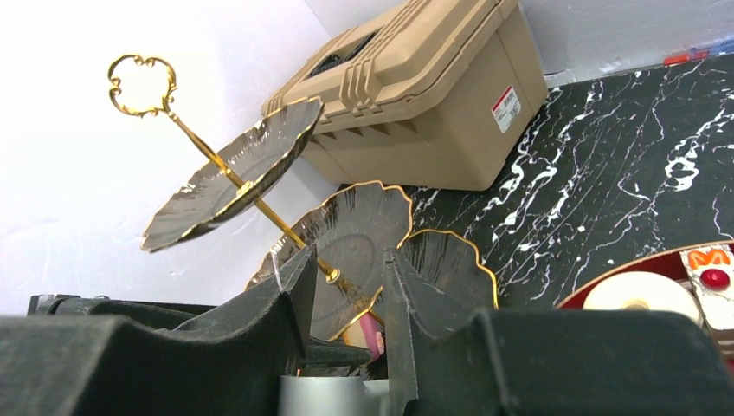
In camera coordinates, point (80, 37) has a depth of five hundred sixty-nine millimetres.
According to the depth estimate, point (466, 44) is four hundred three millimetres from the camera.
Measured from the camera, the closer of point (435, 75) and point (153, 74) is point (435, 75).
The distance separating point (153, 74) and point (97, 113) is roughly one hundred nine millimetres.
